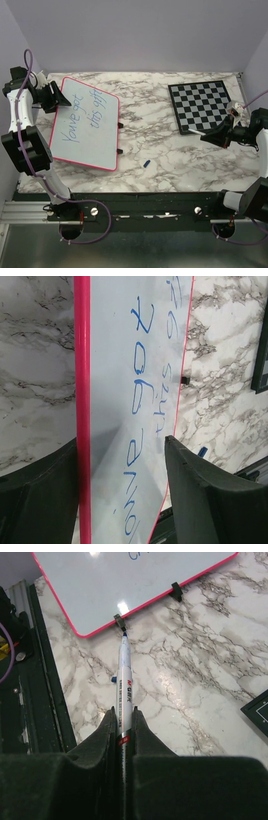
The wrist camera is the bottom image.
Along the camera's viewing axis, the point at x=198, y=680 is 15.6 in out.
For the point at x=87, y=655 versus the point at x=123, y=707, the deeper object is the point at x=87, y=655.
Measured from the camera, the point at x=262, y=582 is 17.9 in away.
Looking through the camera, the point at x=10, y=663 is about 21.3 in away.
